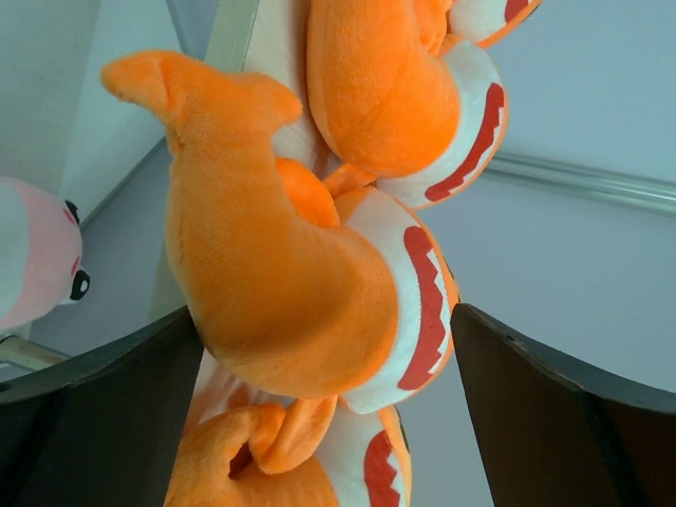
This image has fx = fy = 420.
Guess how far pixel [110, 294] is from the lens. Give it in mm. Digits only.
476
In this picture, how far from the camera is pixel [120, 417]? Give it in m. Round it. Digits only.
0.09
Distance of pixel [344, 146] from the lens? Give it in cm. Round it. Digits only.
20
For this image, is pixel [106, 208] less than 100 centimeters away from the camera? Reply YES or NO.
YES
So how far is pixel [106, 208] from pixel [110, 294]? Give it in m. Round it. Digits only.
0.13
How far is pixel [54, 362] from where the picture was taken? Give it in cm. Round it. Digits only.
35
